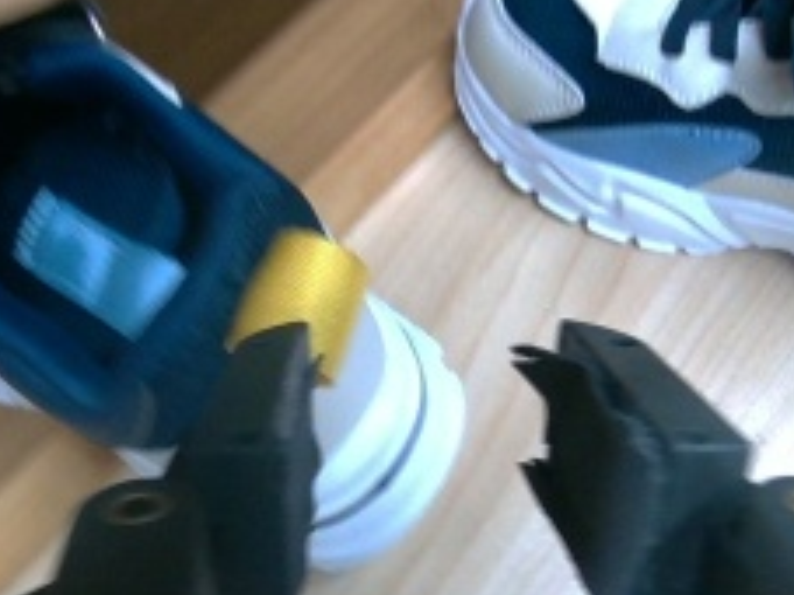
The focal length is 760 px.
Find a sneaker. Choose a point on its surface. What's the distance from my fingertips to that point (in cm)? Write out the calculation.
Where the fingertips would meet: pixel (450, 453), depth ≈ 11.2 cm
Sneaker: pixel (64, 222), depth ≈ 18.1 cm
Forward = object depth - fingertip depth = 18.1 - 11.2 = 6.9 cm
Right of the fingertips ≈ -8.6 cm
Down from the fingertips ≈ -5.1 cm
Total distance = √(forward² + right² + down²) = √(6.9² + (-8.6)² + (-5.1)²) = 12.1 cm
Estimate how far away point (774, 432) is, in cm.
22.7
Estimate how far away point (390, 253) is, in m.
0.256
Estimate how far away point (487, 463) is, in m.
0.228
